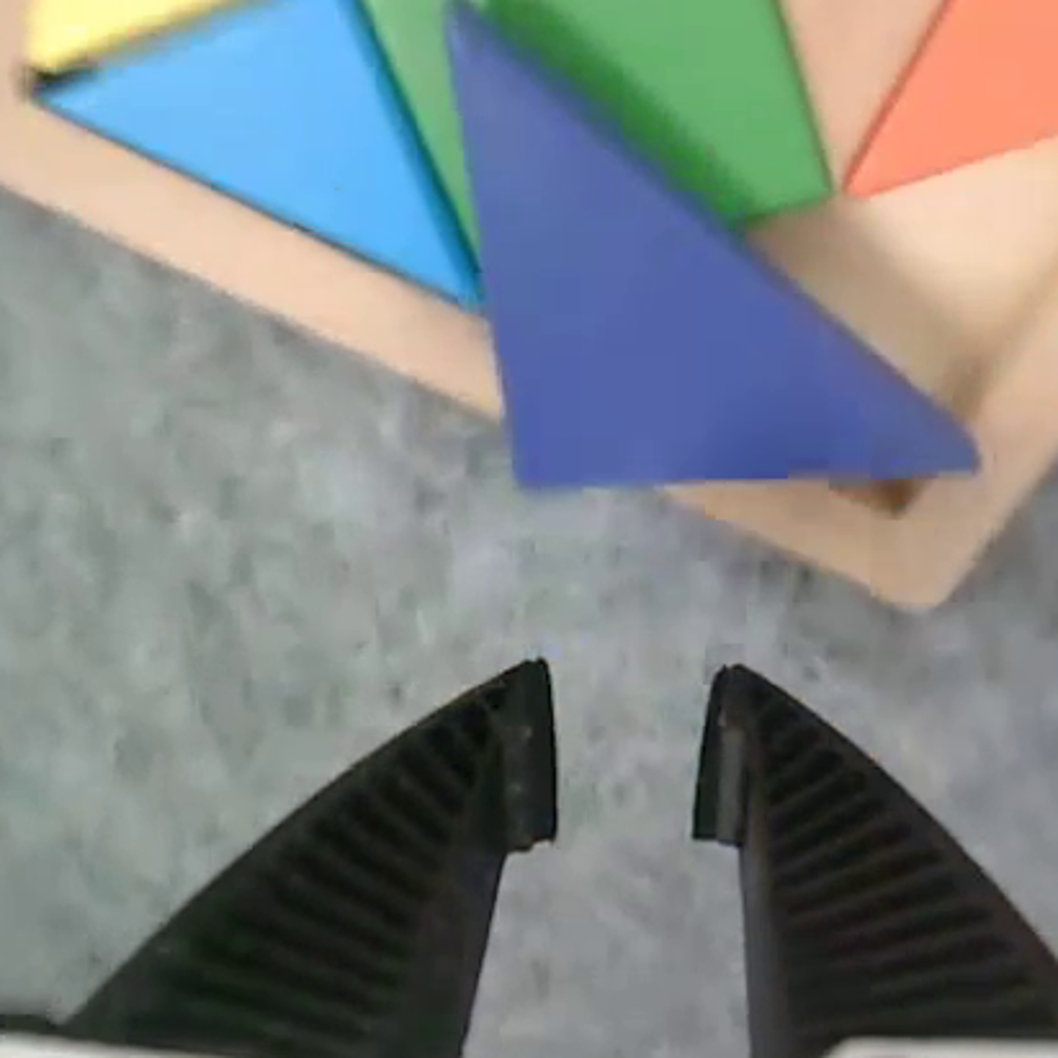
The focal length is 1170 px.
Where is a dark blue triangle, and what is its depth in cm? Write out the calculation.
Pixel: (660, 328)
Edge pixels: (514, 467), (723, 225)
Size in the image = √((723 - 514)² + (467 - 225)²) = 320 px
Real size ≈ 3.3 cm
Distance from the camera = focal length × real size / size in the image = 1170 × 3.3 / 320 = 12.1 cm
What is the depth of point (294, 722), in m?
0.17
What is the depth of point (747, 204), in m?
0.12
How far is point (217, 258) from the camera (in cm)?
12.5
